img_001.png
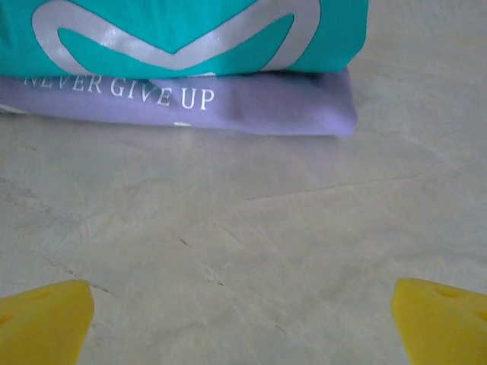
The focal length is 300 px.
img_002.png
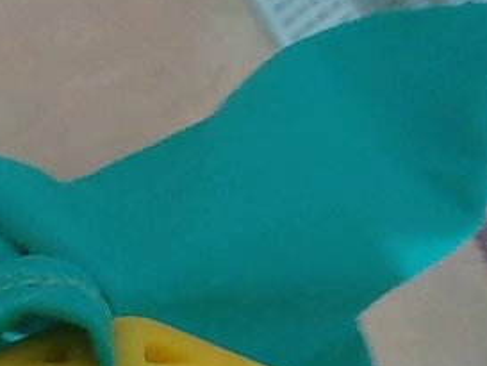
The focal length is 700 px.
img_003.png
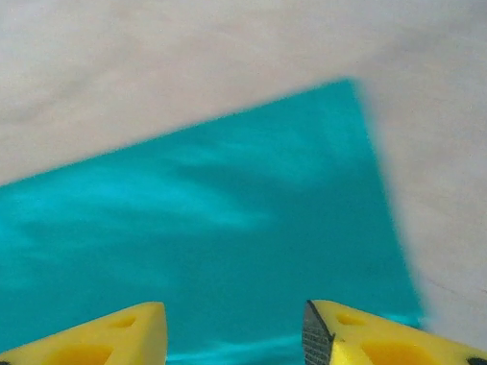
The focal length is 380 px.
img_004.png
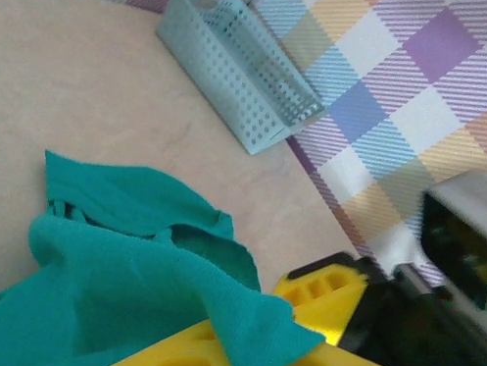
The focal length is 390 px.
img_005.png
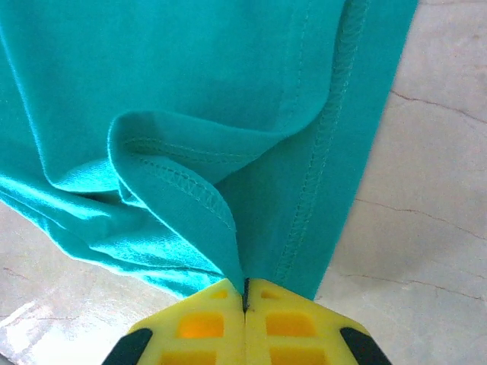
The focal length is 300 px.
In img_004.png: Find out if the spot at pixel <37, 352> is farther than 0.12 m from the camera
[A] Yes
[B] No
[A]
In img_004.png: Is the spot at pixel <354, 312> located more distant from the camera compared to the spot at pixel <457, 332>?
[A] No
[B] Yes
[B]
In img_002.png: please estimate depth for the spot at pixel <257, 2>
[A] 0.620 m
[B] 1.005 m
[A]
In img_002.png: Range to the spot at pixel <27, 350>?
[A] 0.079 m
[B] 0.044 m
[A]
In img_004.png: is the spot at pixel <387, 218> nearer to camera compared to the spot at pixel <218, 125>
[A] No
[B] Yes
[A]
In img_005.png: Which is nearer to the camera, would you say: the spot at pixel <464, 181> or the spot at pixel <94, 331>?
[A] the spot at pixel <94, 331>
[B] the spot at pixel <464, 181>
[B]
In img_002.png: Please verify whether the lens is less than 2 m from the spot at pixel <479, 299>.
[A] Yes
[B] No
[A]
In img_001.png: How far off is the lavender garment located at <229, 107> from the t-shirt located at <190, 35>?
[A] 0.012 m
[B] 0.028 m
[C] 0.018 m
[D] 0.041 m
[D]
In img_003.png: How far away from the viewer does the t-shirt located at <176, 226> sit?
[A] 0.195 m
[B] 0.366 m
[A]
